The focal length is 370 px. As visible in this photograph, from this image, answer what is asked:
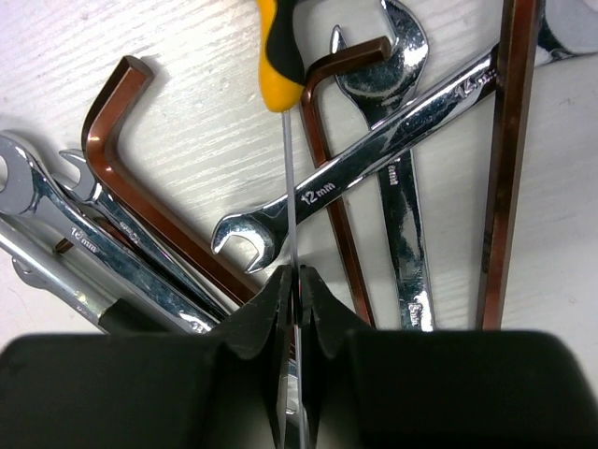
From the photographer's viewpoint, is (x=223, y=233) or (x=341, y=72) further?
(x=223, y=233)

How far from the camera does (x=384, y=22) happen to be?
4.30 inches

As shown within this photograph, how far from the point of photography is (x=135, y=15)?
11.9 cm

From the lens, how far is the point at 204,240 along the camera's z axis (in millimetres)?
148

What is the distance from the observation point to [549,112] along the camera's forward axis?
113 millimetres

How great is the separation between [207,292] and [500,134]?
124 millimetres

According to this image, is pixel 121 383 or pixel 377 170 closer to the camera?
pixel 121 383

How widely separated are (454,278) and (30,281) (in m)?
0.19

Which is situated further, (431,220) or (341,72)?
(431,220)

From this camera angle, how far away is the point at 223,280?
0.489ft

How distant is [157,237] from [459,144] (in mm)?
119

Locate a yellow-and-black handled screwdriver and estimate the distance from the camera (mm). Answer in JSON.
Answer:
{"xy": [277, 51], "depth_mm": 104}

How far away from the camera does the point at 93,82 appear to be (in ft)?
0.43

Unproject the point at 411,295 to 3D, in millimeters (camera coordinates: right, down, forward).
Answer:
(45, 28, 143)

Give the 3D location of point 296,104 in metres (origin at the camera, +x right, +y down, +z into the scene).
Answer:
(0.000, -0.040, 0.123)

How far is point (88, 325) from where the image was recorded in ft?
0.59

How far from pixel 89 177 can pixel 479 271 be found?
0.15m

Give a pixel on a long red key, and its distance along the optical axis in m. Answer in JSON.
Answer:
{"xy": [505, 159], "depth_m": 0.114}

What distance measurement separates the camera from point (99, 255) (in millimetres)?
152
